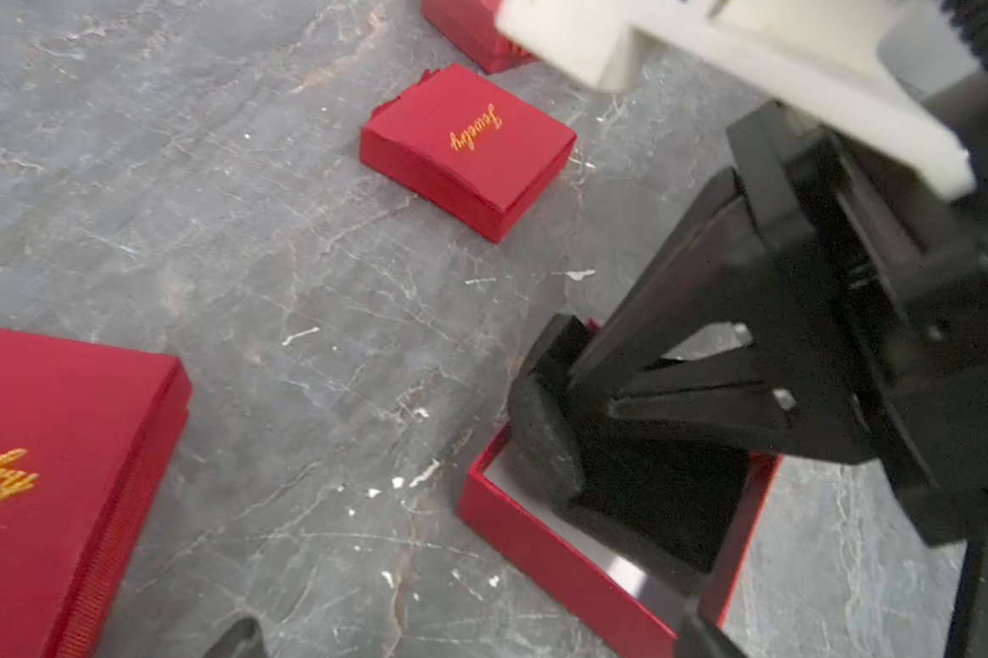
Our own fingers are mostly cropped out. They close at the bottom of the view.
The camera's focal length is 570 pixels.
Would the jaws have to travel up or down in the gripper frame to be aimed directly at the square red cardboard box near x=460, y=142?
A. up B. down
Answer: A. up
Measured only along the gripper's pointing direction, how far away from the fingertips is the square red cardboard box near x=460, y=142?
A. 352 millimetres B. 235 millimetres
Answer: B. 235 millimetres
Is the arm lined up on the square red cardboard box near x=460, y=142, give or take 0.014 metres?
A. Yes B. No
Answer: B. No
